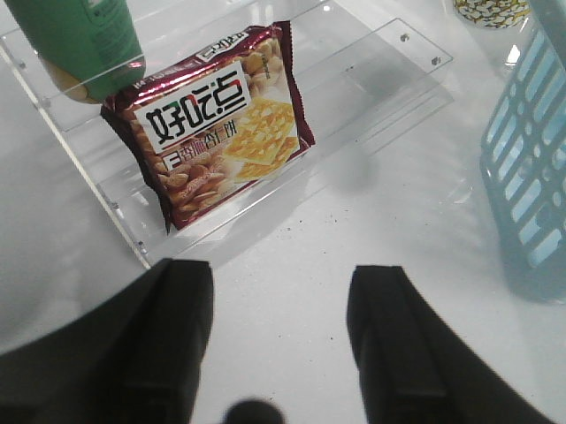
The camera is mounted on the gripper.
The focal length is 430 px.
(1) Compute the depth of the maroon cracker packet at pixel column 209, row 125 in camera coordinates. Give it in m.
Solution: 0.308 meters
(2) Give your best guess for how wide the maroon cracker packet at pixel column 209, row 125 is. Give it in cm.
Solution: 13.3 centimeters
